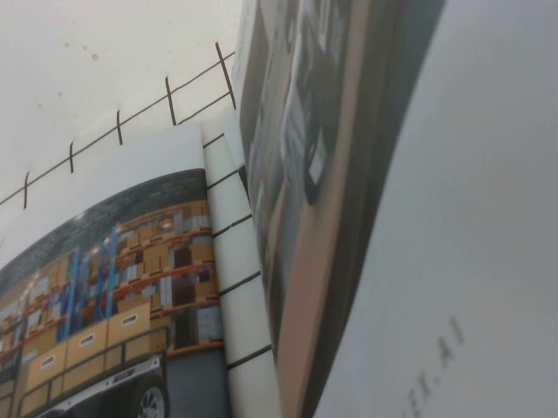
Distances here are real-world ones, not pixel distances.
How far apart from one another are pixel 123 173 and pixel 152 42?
0.11m

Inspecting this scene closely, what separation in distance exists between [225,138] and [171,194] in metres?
0.06

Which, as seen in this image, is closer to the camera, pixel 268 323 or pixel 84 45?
pixel 268 323

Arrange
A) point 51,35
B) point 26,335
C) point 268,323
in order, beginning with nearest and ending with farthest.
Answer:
point 268,323
point 26,335
point 51,35

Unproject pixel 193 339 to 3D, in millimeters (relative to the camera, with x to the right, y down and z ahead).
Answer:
(-38, 57, 245)

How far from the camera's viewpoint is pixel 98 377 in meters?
0.25

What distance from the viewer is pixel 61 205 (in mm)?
371

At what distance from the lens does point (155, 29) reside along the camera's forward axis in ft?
1.28

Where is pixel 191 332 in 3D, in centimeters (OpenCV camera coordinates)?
(-4.0, 5.5, 24.8)

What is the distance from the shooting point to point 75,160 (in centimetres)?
43.4

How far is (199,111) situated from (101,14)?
0.312ft

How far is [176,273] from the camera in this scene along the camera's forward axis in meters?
0.27

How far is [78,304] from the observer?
28.7cm

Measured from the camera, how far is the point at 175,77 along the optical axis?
419 millimetres

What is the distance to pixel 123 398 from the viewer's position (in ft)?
0.77

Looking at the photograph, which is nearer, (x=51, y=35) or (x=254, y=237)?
(x=254, y=237)

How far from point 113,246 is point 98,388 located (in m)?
0.09

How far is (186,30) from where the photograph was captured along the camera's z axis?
1.303ft

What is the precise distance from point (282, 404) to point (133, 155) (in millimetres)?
222

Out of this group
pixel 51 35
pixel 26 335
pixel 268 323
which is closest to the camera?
pixel 268 323

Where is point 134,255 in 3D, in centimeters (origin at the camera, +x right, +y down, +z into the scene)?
(-7.8, 2.2, 29.2)

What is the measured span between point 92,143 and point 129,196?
0.408 feet

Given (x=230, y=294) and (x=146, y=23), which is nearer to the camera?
(x=230, y=294)
